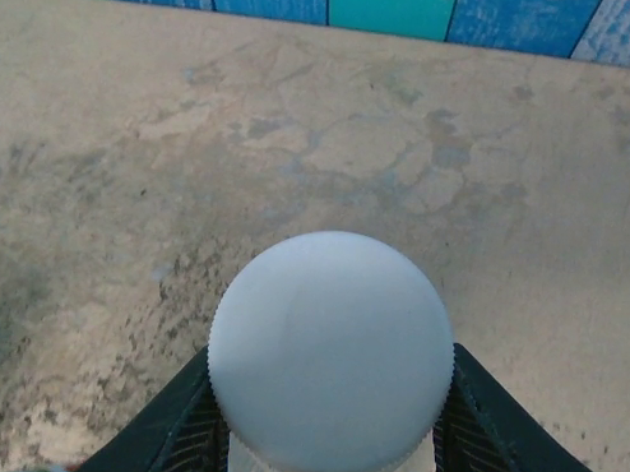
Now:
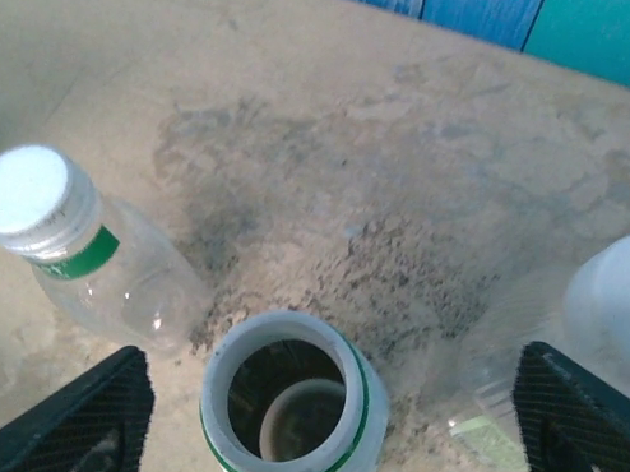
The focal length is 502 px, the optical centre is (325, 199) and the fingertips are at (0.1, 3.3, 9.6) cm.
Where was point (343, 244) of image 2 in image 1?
[153, 289]
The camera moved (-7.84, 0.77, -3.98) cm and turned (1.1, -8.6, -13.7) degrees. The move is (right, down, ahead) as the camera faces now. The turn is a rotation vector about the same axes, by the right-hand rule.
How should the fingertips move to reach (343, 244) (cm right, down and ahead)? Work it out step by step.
Same point in image 1: (153, 289)
Lens distortion: small
With the camera's turn undone = (153, 289) rotated by (-1.1, 8.6, 13.7) degrees = (216, 262)
Parallax in x = 216 − 343 = -127 px
Pixels from centre = 216 − 325 = -109 px
Depth = (focal length × move right − pixels from centre × move ahead) ÷ parallax = (502 × (-7.84) − (-109) × (-3.98)) ÷ (-127) = (-3935.68 − 433.82) ÷ (-127) = -4369.5 ÷ (-127) = 34.4 cm
Right of the camera = (x − centre x) × depth ÷ focal length = (343 − 325) × 34.4 ÷ 502 = 1.2 cm
Down from the camera = (y − centre y) × depth ÷ focal length = (244 − 199) × 34.4 ÷ 502 = 3.1 cm
Offset = (right, down, depth) − fingertips = (1.2, 3.1, 34.4) − (0.1, 3.3, 9.6) = (1.1, -0.2, 24.8) cm
Between the fingers? no
